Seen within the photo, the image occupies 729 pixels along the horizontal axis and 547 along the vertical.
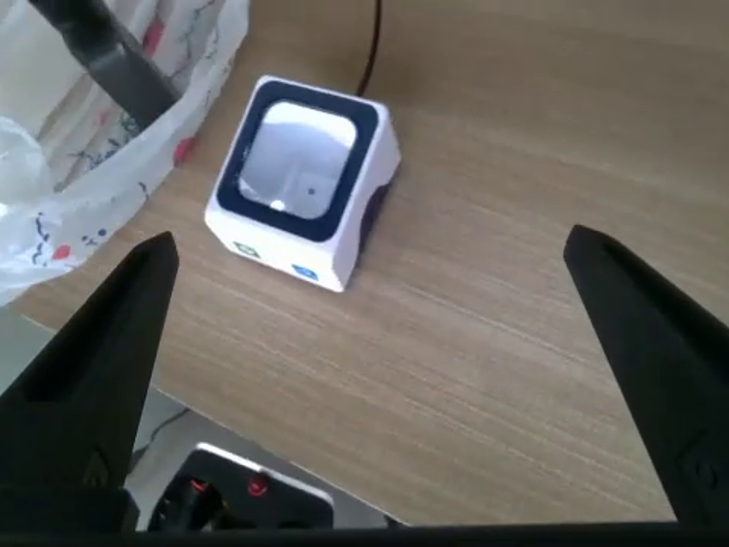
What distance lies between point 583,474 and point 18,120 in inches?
19.78

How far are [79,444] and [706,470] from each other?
3.84 inches

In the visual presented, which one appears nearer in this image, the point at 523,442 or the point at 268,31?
the point at 523,442

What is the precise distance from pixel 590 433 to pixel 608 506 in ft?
0.14

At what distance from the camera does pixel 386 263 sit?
36.4cm

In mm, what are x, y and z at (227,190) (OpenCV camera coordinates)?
(-92, -56, 326)

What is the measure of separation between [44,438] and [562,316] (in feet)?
1.07

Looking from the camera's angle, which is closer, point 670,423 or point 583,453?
point 670,423

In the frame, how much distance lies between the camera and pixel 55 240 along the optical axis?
1.106 feet

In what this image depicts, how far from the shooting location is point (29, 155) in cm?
33.1

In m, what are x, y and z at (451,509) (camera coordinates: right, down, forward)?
(0.054, 0.147, 0.313)

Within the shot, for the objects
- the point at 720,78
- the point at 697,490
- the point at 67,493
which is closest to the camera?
the point at 67,493

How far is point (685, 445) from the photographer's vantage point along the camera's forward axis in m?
0.09

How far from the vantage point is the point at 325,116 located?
1.064 feet

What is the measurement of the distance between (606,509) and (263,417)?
8.70 inches

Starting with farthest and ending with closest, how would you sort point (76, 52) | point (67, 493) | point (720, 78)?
point (720, 78) → point (76, 52) → point (67, 493)

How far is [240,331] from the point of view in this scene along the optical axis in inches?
14.11

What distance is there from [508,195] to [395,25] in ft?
0.61

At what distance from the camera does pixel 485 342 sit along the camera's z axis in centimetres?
34.1

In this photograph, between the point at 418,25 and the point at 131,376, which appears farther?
the point at 418,25

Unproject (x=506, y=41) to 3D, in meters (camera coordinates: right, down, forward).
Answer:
(0.115, -0.190, 0.413)

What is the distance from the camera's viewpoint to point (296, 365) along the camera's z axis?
1.140ft

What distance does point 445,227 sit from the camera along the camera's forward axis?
1.209ft
